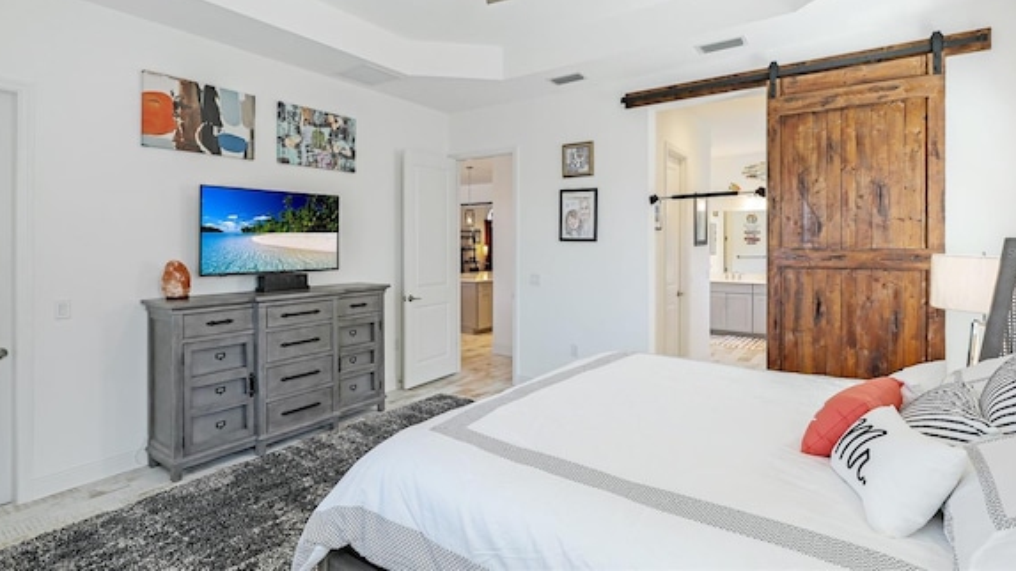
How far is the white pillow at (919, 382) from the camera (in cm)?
190.1
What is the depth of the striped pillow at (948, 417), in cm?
146.1
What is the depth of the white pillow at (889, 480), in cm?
116.6
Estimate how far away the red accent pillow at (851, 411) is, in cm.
160.9
